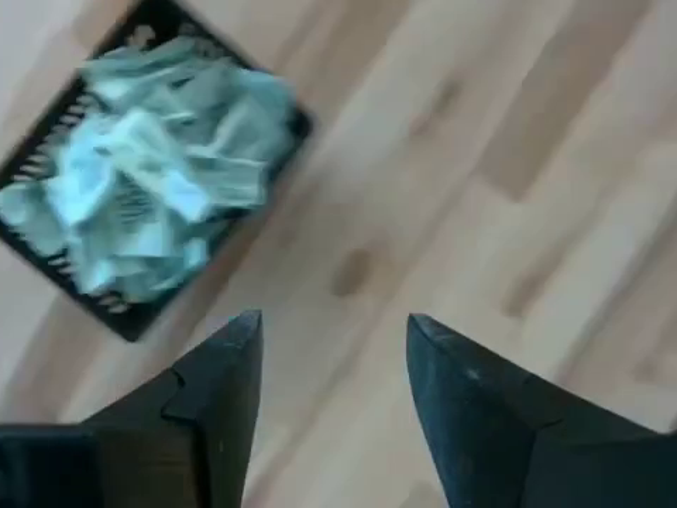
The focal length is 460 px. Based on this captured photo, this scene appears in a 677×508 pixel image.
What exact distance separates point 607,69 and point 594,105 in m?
0.023

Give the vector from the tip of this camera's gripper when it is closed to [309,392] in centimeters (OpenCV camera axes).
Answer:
(-2.0, 7.1, 18.9)

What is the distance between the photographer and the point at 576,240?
0.312m

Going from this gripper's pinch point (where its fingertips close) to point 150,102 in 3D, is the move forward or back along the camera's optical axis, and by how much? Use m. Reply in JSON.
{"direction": "forward", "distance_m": 0.110}

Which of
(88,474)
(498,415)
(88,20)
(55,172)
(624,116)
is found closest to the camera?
(88,474)

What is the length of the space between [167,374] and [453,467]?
0.055 m

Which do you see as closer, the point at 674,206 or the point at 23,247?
the point at 23,247

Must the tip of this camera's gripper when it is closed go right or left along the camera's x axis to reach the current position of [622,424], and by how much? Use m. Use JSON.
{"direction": "right", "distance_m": 0.038}

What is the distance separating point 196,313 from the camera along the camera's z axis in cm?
28.7

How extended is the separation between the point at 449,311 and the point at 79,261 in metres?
0.223

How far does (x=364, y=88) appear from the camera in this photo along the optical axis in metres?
0.289

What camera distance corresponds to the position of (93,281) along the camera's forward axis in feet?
0.751

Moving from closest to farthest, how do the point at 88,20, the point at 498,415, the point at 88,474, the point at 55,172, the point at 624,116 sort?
the point at 88,474
the point at 498,415
the point at 55,172
the point at 88,20
the point at 624,116

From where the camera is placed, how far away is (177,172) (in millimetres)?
213

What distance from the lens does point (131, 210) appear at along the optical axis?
0.218 m

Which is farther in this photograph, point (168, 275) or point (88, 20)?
point (88, 20)

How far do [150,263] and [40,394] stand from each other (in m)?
0.142

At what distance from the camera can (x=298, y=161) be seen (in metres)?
0.287

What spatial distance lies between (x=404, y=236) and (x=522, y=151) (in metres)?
0.093

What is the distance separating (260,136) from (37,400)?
0.224 metres

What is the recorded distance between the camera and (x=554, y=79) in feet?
0.993

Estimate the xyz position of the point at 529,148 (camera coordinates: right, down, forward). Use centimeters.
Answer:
(12.1, -6.7, 30.4)

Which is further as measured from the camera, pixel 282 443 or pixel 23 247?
pixel 282 443

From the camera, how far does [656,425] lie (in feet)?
1.075

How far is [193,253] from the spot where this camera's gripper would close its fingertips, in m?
0.137

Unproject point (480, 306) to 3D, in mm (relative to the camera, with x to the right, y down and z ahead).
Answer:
(92, 35, 308)

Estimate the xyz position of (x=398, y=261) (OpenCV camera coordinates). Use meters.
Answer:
(0.038, 0.005, 0.299)
